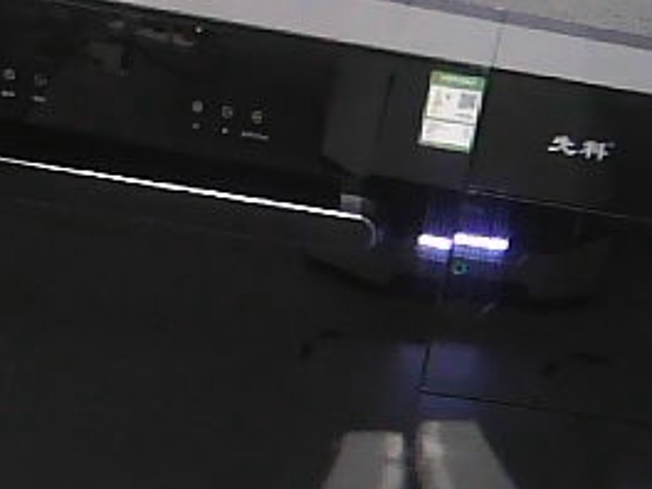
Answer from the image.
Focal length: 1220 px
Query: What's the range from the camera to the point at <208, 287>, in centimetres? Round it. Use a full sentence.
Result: The camera sees the point at <208, 287> at a depth of 107 centimetres.
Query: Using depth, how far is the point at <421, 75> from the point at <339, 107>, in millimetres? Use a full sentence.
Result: Between the point at <421, 75> and the point at <339, 107>, the distance is 72 millimetres.
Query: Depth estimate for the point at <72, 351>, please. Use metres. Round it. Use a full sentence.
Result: The depth of the point at <72, 351> is 1.11 metres.
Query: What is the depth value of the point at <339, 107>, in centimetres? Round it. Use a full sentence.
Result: The depth of the point at <339, 107> is 100 centimetres.
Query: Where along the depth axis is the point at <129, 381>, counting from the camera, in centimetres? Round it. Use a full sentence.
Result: The camera is separated from the point at <129, 381> by 112 centimetres.
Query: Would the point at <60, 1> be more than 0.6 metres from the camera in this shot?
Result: yes
